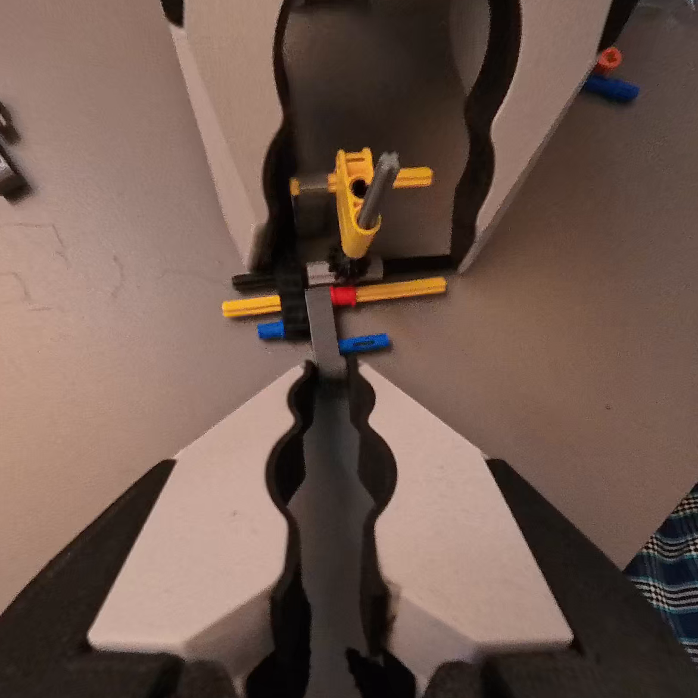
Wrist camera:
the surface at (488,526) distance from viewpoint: 77mm.
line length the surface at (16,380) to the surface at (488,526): 140mm.
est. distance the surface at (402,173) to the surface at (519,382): 78mm.
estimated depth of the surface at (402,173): 139mm.
